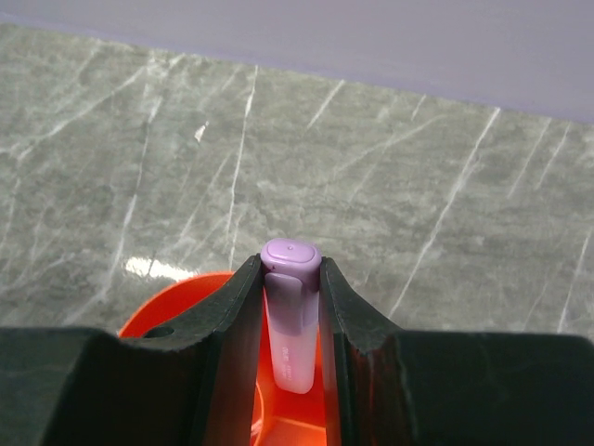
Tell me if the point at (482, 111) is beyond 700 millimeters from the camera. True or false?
false

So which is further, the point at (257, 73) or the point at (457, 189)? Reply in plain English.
the point at (257, 73)

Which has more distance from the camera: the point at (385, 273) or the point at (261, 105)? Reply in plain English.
The point at (261, 105) is more distant.

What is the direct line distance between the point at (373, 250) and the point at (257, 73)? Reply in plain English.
Roughly 218 millimeters.

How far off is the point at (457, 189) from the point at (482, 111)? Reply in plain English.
I'd say 84 millimeters.

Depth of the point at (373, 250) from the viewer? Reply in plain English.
314 millimeters from the camera.

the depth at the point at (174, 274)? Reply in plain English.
It's roughly 325 millimeters from the lens.

